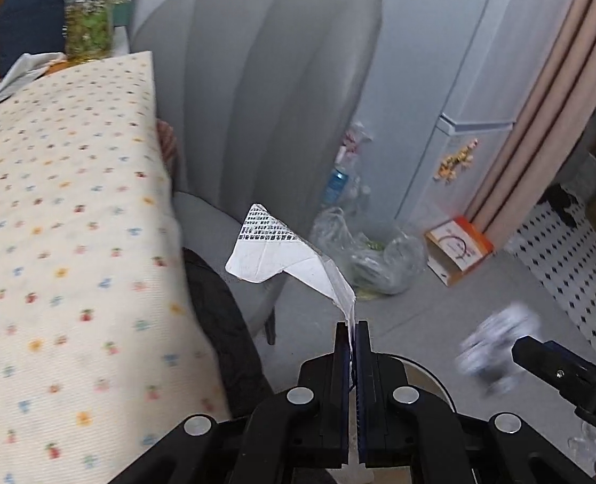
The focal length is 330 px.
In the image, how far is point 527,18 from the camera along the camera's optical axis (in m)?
0.563

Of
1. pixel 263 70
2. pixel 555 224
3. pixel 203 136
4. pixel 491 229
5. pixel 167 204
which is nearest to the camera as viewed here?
pixel 167 204

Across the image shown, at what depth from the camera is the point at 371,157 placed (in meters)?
1.090

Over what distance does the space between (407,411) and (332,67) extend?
385 millimetres

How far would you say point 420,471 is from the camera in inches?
2.02

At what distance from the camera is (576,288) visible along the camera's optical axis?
48.67 inches

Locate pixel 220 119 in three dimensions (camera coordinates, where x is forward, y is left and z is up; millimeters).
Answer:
(548, 143, 216)

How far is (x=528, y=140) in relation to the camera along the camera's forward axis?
934 mm

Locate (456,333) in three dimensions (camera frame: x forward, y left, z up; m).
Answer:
(1.011, -0.542, -0.319)

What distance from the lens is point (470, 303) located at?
1.103m

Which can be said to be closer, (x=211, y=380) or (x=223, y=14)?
(x=211, y=380)

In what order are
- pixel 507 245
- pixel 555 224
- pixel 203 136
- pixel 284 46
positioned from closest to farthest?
pixel 284 46 → pixel 203 136 → pixel 507 245 → pixel 555 224

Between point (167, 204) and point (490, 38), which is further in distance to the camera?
point (490, 38)

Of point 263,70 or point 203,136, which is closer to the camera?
point 263,70

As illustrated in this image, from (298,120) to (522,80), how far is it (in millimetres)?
873

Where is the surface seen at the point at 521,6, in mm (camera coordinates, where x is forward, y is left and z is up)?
(518, -528, 609)

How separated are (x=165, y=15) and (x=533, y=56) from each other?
1024mm

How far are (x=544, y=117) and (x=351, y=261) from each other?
2.810 feet

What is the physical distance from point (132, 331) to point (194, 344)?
0.034 meters

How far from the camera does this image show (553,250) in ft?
4.648

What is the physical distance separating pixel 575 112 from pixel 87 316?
127.4cm

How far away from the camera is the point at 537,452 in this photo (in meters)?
0.045

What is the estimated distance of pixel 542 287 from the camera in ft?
3.966
